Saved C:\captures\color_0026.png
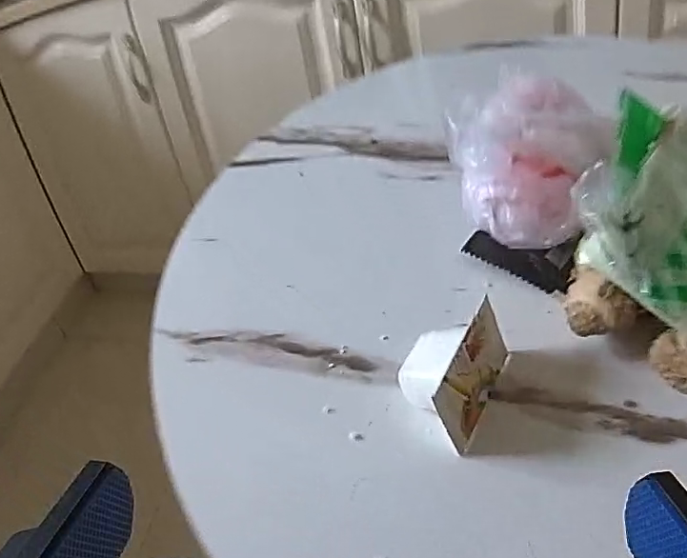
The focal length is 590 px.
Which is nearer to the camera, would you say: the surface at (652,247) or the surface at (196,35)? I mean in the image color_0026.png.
the surface at (652,247)
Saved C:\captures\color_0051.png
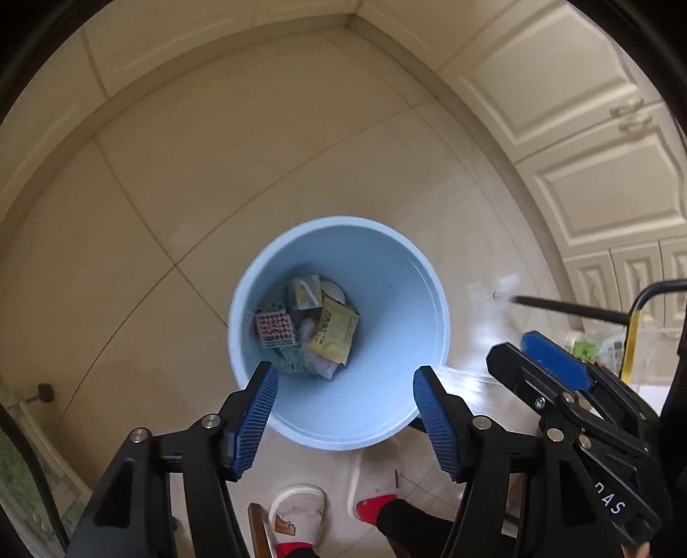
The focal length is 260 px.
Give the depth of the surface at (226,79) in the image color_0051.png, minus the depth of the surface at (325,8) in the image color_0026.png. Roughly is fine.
-42 centimeters
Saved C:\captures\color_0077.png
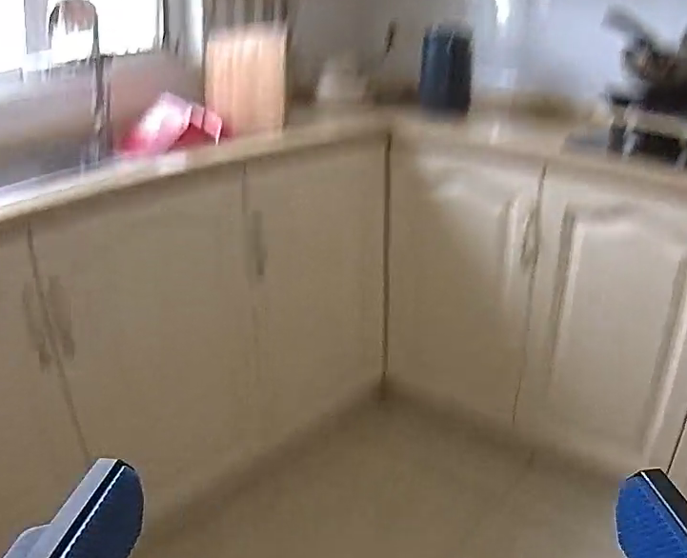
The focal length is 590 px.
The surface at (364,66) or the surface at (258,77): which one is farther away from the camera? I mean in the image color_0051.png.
the surface at (364,66)
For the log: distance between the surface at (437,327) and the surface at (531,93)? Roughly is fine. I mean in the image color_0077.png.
about 76 centimeters
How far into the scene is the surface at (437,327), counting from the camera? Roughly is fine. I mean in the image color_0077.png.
about 155 centimeters
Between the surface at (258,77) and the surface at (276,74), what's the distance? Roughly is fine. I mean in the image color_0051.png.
about 5 centimeters
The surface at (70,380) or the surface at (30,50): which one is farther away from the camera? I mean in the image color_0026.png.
the surface at (70,380)
